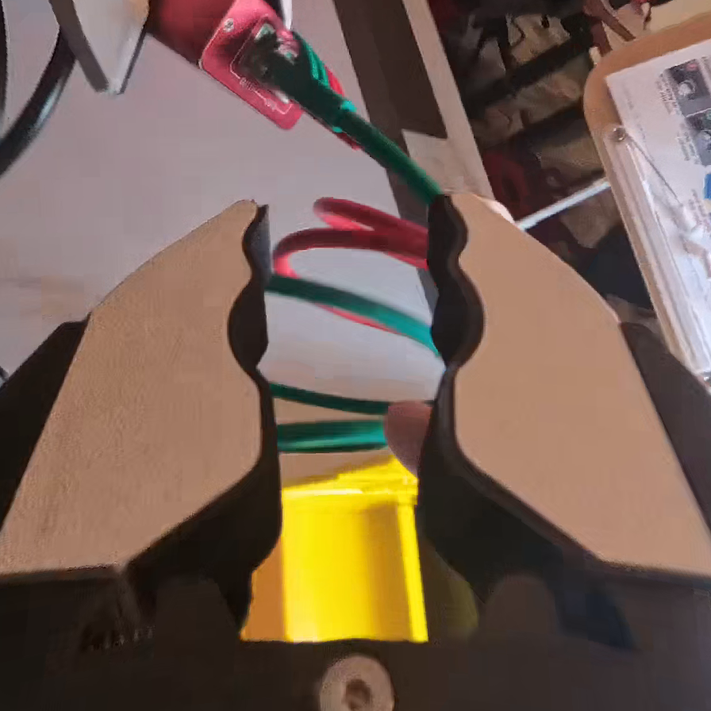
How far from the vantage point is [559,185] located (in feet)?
7.055

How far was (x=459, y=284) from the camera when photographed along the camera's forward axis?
100 mm

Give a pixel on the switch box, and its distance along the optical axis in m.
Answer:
(229, 22), 0.143 m

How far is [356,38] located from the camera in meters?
0.532

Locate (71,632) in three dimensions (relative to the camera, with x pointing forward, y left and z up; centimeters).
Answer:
(6.2, 2.5, -2.4)

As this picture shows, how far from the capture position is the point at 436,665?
56mm

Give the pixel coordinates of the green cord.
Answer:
[353, 311]

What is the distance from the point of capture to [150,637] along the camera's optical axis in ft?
0.220

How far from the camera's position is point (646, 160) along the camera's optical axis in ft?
1.537

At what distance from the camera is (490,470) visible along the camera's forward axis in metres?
0.075

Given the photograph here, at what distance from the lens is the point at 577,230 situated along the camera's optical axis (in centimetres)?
320.4
